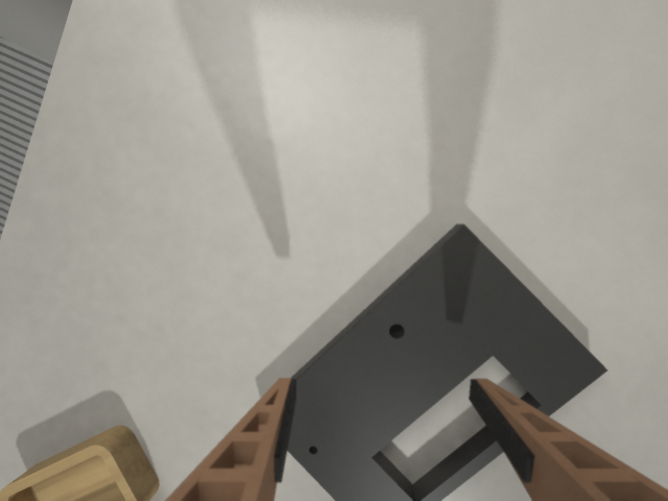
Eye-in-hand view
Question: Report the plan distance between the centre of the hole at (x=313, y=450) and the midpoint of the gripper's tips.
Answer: 5.3 cm

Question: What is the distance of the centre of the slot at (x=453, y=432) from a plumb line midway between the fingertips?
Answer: 4.5 cm

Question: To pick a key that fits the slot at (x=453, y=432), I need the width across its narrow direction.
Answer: 3.0 cm

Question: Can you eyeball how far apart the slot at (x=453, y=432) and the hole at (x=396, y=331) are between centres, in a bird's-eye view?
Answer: 5.2 cm

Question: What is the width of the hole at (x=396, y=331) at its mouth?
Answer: 0.7 cm

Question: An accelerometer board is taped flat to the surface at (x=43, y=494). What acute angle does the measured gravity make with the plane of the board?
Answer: 90 deg

